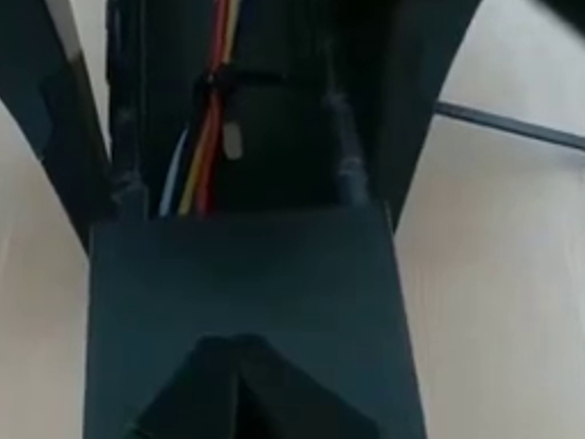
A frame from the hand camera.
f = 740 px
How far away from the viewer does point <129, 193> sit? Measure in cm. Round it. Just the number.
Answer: 13
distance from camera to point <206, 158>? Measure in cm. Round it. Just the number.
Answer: 14
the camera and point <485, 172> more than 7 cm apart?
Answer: yes
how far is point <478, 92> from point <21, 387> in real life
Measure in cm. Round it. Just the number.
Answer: 13
